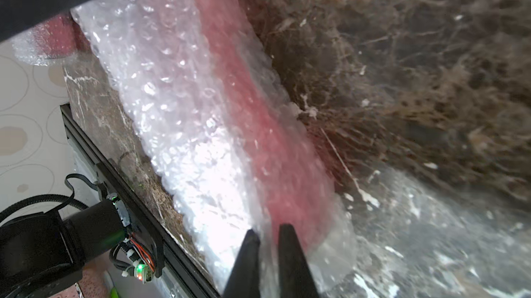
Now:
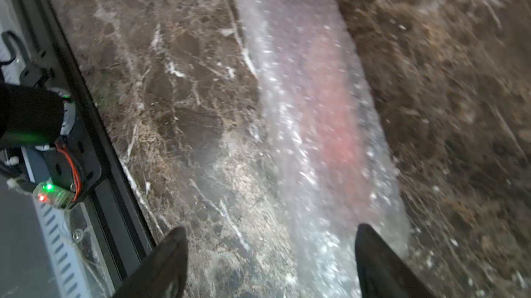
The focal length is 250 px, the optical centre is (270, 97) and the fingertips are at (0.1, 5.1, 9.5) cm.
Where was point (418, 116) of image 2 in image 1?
[293, 24]
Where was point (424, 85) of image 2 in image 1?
out of view
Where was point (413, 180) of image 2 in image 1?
[335, 110]
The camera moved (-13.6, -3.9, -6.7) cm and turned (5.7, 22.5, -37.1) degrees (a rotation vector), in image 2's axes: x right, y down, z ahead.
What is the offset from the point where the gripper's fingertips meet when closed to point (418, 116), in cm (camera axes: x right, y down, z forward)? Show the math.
Match in image 1: (293, 24)
Lens distortion: small
Corrected for the turn = (293, 24) rotated by (-5.7, -22.5, 37.1) degrees = (232, 46)
Shift in x = 232 - 418 = -186 px
Pixels from centre = 232 - 270 = -38 px
Depth = (focal length × move right - pixels from centre × move ahead) / shift = (250 × (-13.6) - (-38) × (-6.7)) / (-186) = (-3400 - 254.6) / (-186) = -3654.6 / (-186) = 19.6 cm
Right of the camera = (x - centre x) × depth / focal length = (418 - 270) × 19.6 / 250 = 11.6 cm
Down from the camera = (y - centre y) × depth / focal length = (116 - 97) × 19.6 / 250 = 1.5 cm
Offset = (right, down, depth) - fingertips = (11.6, 1.5, 19.6) - (0.1, 5.1, 9.5) = (11.5, -3.6, 10.1) cm
Would the fingertips close on that exact spot? no
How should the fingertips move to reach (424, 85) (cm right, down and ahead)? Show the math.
Match in image 1: out of view, so can't triangulate
Estimated depth ≈ 19.7 cm
Right of the camera = (x - centre x) × depth / focal length = (424 - 270) × 19.7 / 250 = 12.1 cm
Down from the camera = (y - centre y) × depth / focal length = (85 - 97) × 19.7 / 250 = -0.9 cm
Offset = (right, down, depth) - fingertips = (12.1, -0.9, 19.7) - (0.1, 5.1, 9.5) = (12.0, -6.0, 10.2) cm
Would the fingertips close on that exact spot? no
